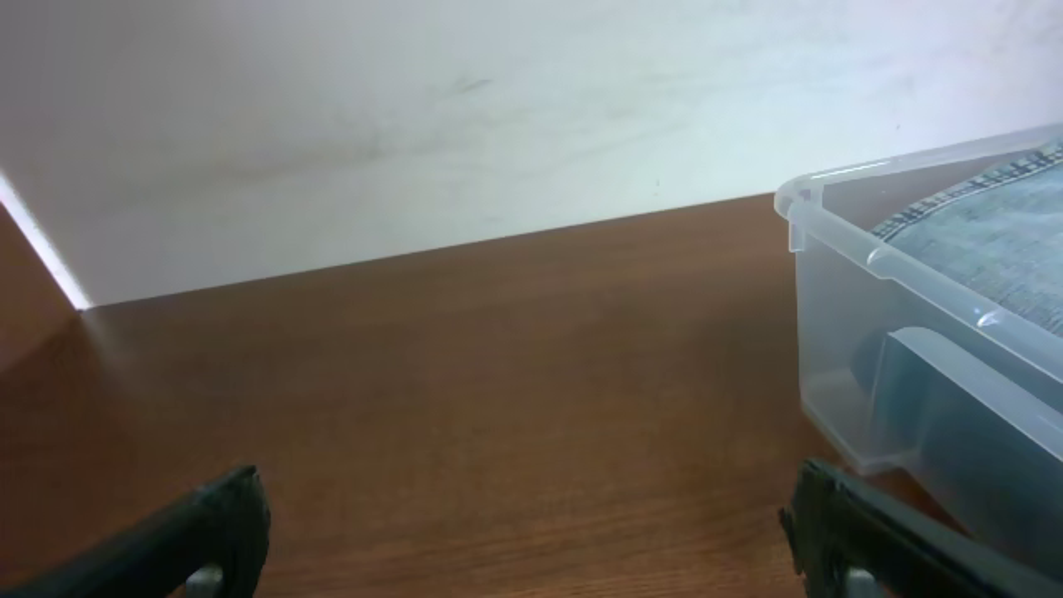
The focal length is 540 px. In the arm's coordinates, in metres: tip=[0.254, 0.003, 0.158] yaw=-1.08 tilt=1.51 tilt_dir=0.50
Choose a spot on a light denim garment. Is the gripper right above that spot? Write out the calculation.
Light denim garment: pixel (980, 231)
Spot straight below the gripper: below the picture
Error right in the picture ≈ 0.208 m
Error up in the picture ≈ 0.172 m
Picture right, in the arm's axes = (cos(yaw), sin(yaw)) = (cos(-1.08), sin(-1.08)) = (0.471, -0.882)
Picture up, in the arm's axes = (-sin(yaw), cos(yaw)) = (0.882, 0.471)
Move = error right × picture right + error up × picture up = 0.208 × (0.471, -0.882) + 0.172 × (0.882, 0.471) = (0.250, -0.102) m
Goal = tip + move = (0.254, 0.003) + (0.250, -0.102) = (0.504, -0.099) m
Distance to move = √(0.250² + (-0.102)²) = 0.270 m
Lined up (within 0.02 m)? 0.270 ≥ 0.02, so no
